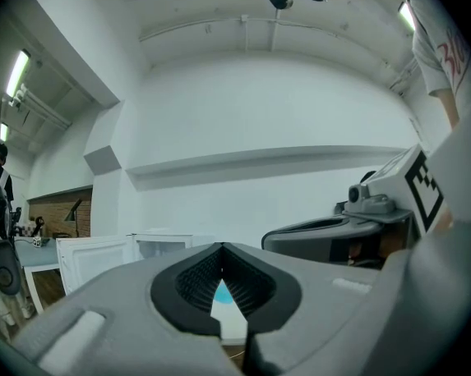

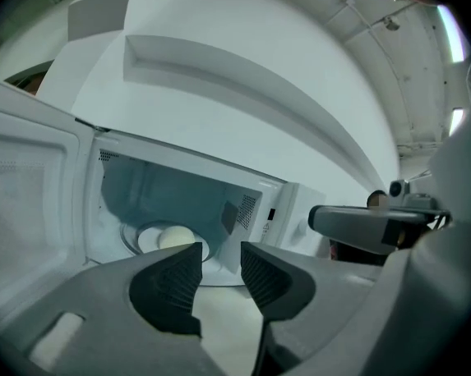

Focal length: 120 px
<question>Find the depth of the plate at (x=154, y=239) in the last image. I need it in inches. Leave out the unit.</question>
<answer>9.1</answer>
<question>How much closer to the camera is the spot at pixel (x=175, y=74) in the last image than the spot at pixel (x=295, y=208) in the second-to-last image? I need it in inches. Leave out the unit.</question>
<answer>18.6</answer>
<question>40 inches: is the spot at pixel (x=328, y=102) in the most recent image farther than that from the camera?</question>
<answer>no</answer>
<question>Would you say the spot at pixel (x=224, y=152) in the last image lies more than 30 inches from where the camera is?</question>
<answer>no</answer>
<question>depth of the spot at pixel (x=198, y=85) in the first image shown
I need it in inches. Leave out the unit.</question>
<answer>38.5</answer>
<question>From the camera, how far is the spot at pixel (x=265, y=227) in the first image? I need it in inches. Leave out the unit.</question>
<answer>34.2</answer>
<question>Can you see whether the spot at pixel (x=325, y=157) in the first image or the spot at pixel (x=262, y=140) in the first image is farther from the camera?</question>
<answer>spot at pixel (x=325, y=157) in the first image</answer>
